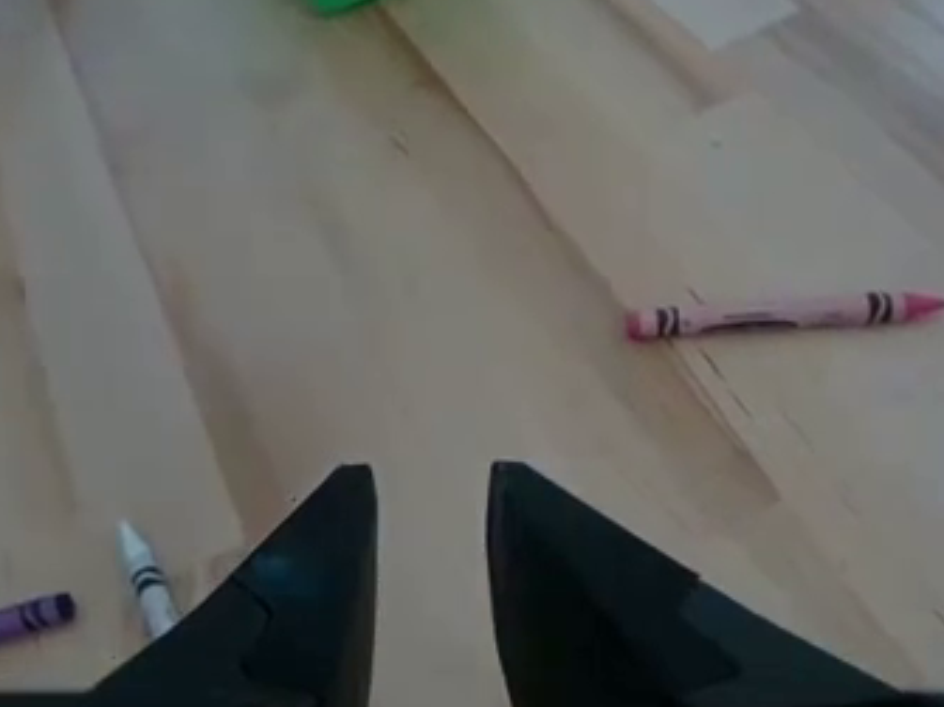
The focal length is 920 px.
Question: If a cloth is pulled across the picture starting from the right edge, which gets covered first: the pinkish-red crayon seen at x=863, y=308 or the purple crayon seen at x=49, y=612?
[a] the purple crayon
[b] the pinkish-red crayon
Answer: b

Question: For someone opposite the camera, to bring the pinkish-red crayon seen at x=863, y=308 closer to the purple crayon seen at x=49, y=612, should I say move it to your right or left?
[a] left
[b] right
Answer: b

